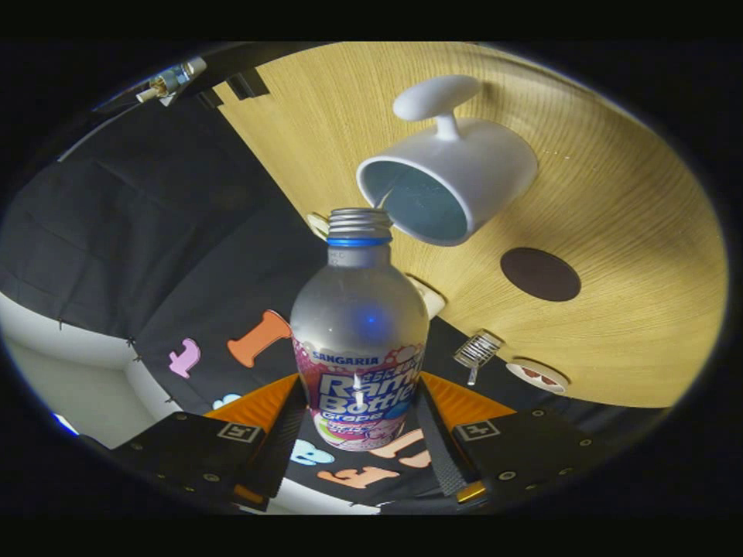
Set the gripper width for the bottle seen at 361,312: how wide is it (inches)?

2.3 inches or so.

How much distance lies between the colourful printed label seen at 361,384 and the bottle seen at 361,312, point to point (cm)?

~3.5 centimetres

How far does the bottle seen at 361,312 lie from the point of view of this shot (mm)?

It's roughly 92 millimetres from the lens.

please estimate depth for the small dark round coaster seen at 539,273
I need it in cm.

It's 17.9 centimetres away.

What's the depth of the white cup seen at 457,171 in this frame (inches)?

It's 3.2 inches away.

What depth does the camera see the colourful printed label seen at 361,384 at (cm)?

Somewhere near 9.7 centimetres.

